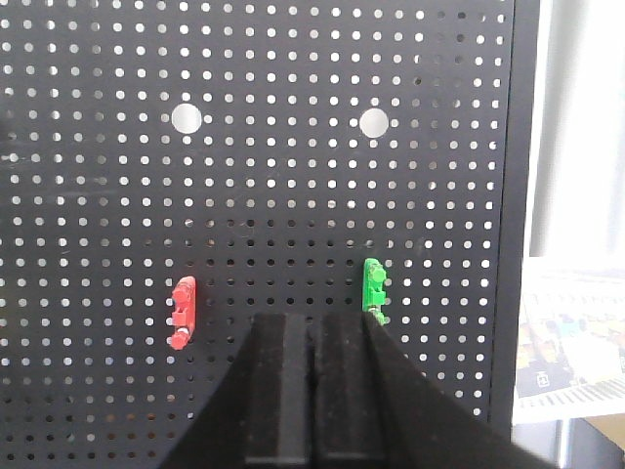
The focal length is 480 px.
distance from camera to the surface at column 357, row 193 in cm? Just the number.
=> 39.2
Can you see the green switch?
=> yes
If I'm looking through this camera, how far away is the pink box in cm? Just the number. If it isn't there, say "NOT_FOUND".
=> NOT_FOUND
